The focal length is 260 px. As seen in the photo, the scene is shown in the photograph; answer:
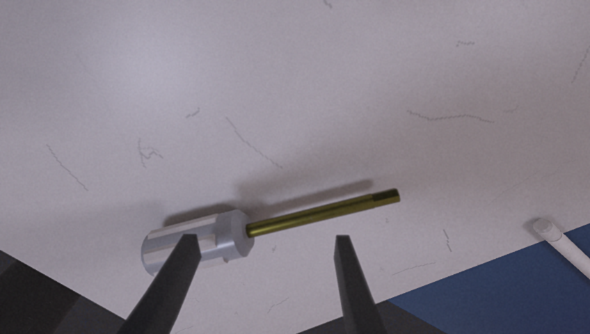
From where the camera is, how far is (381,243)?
0.430 ft

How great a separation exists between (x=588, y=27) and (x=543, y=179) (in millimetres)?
59

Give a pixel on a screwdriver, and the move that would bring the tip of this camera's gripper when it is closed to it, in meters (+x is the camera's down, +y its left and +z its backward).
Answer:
(238,233), offset (-0.002, 0.012, -0.010)

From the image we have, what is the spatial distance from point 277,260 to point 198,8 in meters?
0.11

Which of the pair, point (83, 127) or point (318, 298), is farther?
point (318, 298)

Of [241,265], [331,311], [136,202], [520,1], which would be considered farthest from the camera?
[331,311]

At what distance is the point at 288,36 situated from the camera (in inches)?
3.28

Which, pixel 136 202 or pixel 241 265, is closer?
pixel 136 202

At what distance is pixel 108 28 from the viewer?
81 millimetres

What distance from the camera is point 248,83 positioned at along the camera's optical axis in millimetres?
91

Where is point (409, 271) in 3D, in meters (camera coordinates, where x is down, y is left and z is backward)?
(0.056, -0.062, -0.142)

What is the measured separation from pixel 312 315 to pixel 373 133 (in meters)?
0.12

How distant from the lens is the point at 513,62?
0.09 m

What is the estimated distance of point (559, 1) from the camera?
8.0 centimetres

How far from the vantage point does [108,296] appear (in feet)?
0.49

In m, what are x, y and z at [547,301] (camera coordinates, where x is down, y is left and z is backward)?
(0.081, -0.153, -0.159)

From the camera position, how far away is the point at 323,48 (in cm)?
8.5
